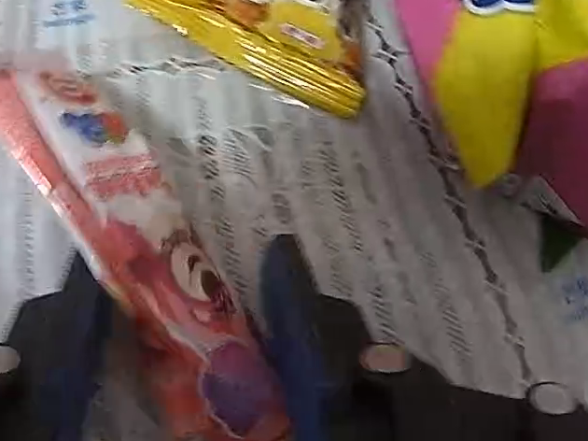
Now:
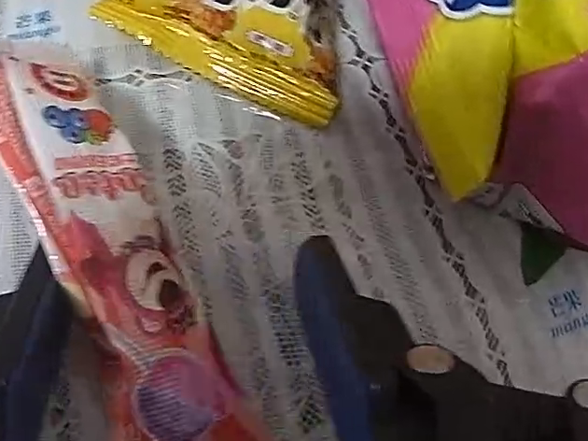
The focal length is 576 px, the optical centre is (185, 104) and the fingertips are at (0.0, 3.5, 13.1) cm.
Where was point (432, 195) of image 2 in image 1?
[454, 185]
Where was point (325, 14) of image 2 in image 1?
[353, 8]
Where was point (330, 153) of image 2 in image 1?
[357, 143]
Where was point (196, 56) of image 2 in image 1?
[229, 46]
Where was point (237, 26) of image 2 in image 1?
[270, 18]
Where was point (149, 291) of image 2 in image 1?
[195, 282]
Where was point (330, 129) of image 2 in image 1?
[357, 119]
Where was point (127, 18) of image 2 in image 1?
[162, 7]
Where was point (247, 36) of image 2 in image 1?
[280, 28]
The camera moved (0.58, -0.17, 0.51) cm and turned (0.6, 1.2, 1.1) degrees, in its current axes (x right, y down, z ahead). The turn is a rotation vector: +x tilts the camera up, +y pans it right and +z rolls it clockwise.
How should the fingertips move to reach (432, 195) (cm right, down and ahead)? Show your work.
Same point in image 1: (454, 185)
Lens distortion: large, but it mostly cancels out here
Without the rotation = (454, 185) rotated by (-0.6, -1.2, -1.1) degrees = (441, 185)
Disparity in y = 185 − 195 = -10 px
Pixels from centre = 185 − 104 = 81 px
Depth = (focal length × move down − pixels from centre × move ahead) / disparity = (576 × (-0.17) − 81 × 0.51) / (-10) = (-97.92 − 41.31) / (-10) = -139.23 / (-10) = 13.9 cm
Right of the camera ≈ 6.4 cm
Down from the camera ≈ 2.4 cm
Offset = (right, down, depth) − fingertips = (6.4, 2.4, 13.9) − (0.0, 3.5, 13.1) = (6.4, -1.1, 0.8) cm
Between the fingers? no
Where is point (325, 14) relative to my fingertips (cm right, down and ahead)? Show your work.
Same point in image 1: (353, 8)
Lens distortion: too large to triangulate
Depth by eye ≈ 15.5 cm
Right of the camera ≈ 3.9 cm
Down from the camera ≈ -2.5 cm
Offset = (right, down, depth) − fingertips = (3.9, -2.5, 15.5) − (0.0, 3.5, 13.1) = (3.9, -6.0, 2.4) cm
Between the fingers? no
